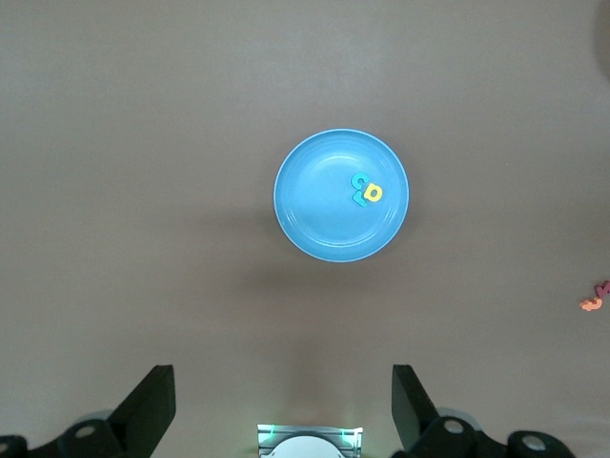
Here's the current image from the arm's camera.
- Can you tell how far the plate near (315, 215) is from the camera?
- ~570 mm
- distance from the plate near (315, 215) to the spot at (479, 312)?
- ~322 mm
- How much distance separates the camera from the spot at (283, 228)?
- ~552 mm
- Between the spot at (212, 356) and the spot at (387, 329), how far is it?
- ~309 mm
